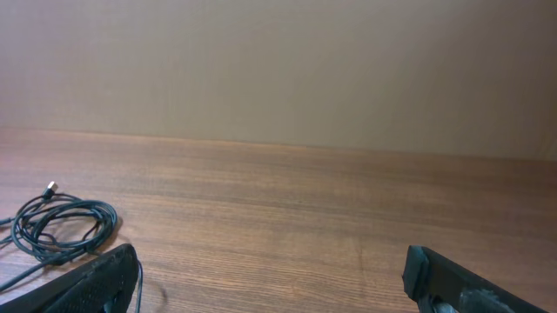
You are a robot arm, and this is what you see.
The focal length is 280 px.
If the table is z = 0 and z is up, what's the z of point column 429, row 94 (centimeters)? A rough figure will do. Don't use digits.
twelve centimetres

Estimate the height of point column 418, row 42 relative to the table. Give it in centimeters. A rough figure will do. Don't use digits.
twenty-two centimetres

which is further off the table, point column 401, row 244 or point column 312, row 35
point column 312, row 35

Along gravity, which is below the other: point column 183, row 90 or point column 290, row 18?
point column 183, row 90

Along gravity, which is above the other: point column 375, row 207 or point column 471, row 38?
point column 471, row 38

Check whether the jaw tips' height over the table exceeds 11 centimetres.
yes

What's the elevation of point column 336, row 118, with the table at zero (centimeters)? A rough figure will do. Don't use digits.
six centimetres

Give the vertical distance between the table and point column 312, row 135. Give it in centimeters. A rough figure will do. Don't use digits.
two centimetres

